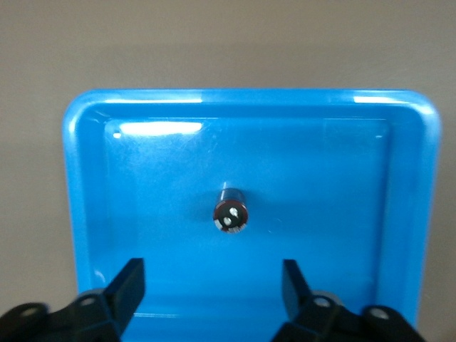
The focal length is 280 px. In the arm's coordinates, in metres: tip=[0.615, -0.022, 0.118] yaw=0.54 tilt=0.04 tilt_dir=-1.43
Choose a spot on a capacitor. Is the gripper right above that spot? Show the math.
Capacitor: at (231, 212)
Spot straight below the gripper: (222, 219)
Error right in the picture ≈ 0.011 m
Error up in the picture ≈ 0.022 m
Picture right, in the arm's axes = (cos(yaw), sin(yaw)) = (cos(0.54), sin(0.54)) = (0.858, 0.514)
Picture up, in the arm's axes = (-sin(yaw), cos(yaw)) = (-0.514, 0.858)
Move = error right × picture right + error up × picture up = 0.011 × (0.858, 0.514) + 0.022 × (-0.514, 0.858) = (-0.002, 0.025) m
Target = tip + move = (0.615, -0.022) + (-0.002, 0.025) = (0.613, 0.003) m
Length of the move = √((-0.002)² + 0.025²) = 0.025 m
Lined up (within 0.02 m)? 0.025 ≥ 0.02, so no
